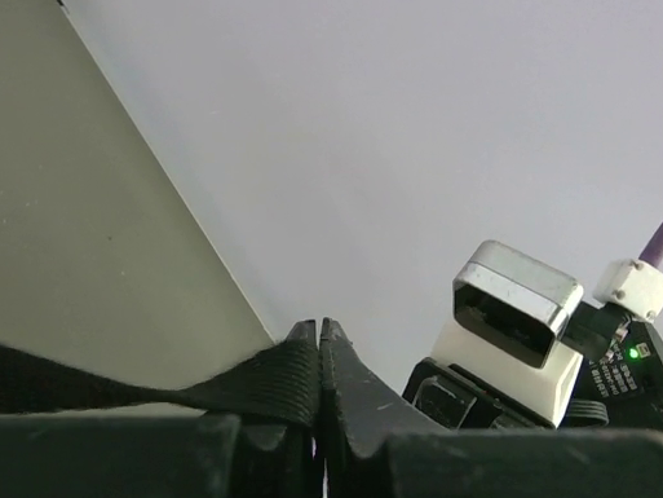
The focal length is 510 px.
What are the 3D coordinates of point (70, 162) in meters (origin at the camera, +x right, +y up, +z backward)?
(-0.282, 0.093, -0.536)

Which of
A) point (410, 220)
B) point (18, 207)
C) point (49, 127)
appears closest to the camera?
point (18, 207)

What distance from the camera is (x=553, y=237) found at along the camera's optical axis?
2.231 ft

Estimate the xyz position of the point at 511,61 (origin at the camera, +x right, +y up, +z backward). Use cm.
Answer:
(20.6, 21.5, -59.1)

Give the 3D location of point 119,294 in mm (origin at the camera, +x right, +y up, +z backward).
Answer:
(-230, -49, -536)

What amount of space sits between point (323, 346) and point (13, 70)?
21.58 inches

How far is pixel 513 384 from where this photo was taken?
20.7 centimetres

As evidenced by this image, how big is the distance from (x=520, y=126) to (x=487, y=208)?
114 millimetres

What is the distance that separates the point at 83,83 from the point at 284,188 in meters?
0.287

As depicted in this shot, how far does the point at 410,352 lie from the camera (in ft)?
2.702

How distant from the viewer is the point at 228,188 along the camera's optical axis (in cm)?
74.7

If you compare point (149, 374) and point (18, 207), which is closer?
point (18, 207)

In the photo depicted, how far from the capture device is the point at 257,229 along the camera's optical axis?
2.532 ft

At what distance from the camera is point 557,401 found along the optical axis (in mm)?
200

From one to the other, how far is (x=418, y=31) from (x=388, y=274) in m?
0.334

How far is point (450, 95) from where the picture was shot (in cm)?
62.3

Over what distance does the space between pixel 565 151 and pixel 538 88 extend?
8.6 cm

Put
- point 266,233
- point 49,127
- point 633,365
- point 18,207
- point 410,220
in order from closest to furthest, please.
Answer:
point 633,365 → point 18,207 → point 49,127 → point 410,220 → point 266,233

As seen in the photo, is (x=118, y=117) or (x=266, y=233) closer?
(x=118, y=117)

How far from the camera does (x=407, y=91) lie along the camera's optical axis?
0.631 metres

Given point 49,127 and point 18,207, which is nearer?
point 18,207

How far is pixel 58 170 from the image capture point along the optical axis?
51.8 centimetres

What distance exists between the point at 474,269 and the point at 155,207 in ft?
1.729
